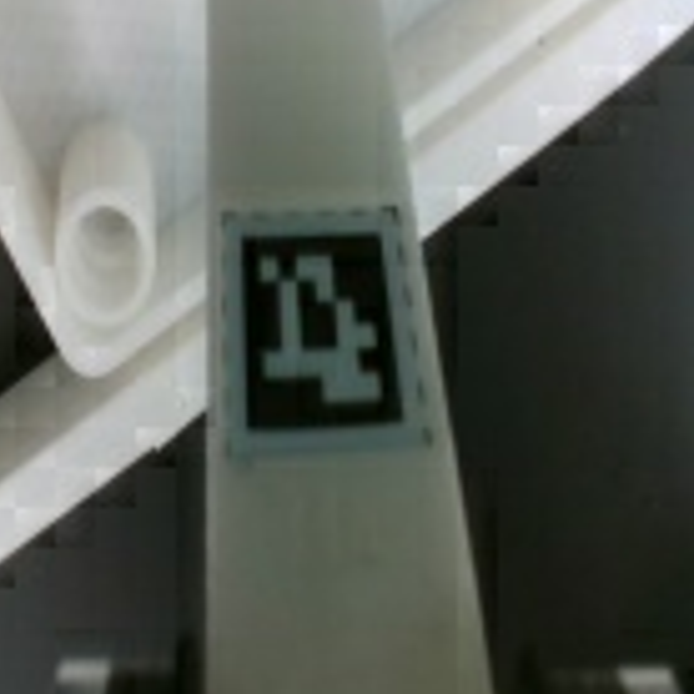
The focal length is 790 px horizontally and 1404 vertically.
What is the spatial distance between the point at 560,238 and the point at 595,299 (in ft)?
0.100

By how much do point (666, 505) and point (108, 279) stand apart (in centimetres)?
30.1

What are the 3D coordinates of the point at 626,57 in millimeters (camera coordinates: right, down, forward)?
(97, -57, 282)

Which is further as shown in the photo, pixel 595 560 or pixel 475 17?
pixel 595 560

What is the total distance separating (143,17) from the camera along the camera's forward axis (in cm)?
26.7

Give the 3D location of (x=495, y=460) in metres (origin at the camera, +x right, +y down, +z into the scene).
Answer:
(0.072, 0.031, 0.391)

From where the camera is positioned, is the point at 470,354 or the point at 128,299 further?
the point at 470,354

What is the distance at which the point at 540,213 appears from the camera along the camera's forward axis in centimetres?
33.9

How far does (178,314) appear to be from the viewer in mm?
287

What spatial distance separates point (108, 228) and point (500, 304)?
17.0cm

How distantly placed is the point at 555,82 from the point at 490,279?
77 millimetres

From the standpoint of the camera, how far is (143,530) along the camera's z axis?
1.185 feet

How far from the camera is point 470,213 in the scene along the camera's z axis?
33.1 cm

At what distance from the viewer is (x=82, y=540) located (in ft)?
1.167

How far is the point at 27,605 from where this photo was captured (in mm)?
364

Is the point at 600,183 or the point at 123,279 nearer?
the point at 123,279

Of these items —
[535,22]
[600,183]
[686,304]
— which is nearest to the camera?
[535,22]

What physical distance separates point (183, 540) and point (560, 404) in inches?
7.17

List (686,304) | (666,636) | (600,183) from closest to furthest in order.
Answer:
(600,183)
(686,304)
(666,636)

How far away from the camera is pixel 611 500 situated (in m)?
0.420

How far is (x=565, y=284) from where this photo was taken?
1.172ft

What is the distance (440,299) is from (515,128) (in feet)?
0.238

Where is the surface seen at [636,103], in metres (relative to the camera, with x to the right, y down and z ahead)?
(0.117, -0.056, 0.327)
